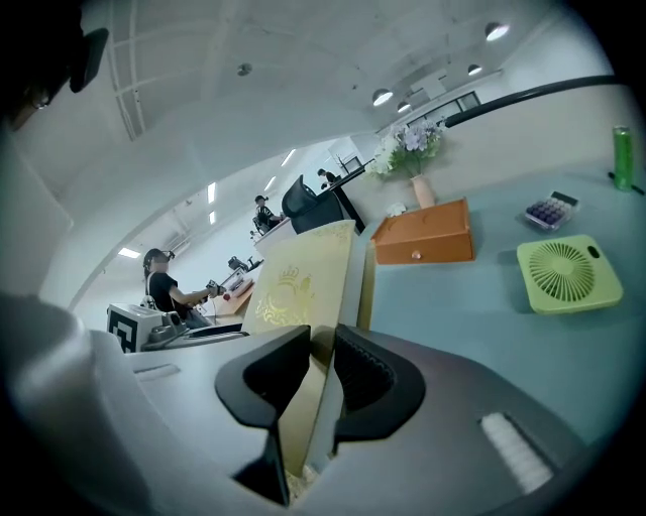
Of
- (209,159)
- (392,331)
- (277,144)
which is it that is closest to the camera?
(392,331)

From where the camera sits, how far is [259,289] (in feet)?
0.536

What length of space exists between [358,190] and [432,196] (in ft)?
1.106

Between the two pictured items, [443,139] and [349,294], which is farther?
[443,139]

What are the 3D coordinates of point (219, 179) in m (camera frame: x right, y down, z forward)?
(-1.585, -1.072, 1.896)

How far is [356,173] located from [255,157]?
231.8 centimetres

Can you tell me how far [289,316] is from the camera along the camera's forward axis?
0.422 feet

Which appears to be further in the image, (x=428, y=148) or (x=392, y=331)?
(x=428, y=148)

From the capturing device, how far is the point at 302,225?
0.966m

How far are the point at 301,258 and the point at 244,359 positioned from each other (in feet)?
0.334

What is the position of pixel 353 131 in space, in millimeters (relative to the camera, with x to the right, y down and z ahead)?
(890, -3710, 3958)

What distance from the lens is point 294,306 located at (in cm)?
13.0

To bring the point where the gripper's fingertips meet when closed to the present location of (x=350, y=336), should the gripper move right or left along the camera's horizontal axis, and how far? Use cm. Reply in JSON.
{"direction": "right", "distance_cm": 2.3}

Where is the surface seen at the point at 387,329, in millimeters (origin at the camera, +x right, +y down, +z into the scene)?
(116, 147, 255)

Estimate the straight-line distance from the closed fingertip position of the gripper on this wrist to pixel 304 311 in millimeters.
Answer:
20

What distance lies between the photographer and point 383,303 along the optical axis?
31.1 centimetres

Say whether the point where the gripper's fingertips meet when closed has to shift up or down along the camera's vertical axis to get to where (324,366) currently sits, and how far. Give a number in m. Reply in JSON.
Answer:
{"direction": "down", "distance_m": 0.034}

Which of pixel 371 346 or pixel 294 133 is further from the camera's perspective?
pixel 294 133

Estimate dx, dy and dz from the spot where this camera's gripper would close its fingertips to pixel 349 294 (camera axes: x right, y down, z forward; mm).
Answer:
(27, -17, 15)

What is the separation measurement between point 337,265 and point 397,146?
1.597 ft

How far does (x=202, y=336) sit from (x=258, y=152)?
286.5cm

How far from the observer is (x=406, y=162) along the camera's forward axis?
1.451 feet

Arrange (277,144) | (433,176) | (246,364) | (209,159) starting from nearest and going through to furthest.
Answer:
(246,364)
(433,176)
(209,159)
(277,144)

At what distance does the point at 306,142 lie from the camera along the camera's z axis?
9.292 feet

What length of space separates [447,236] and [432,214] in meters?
0.110

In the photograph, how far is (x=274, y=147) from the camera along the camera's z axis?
2367 mm

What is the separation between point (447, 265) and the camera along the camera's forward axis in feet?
0.899
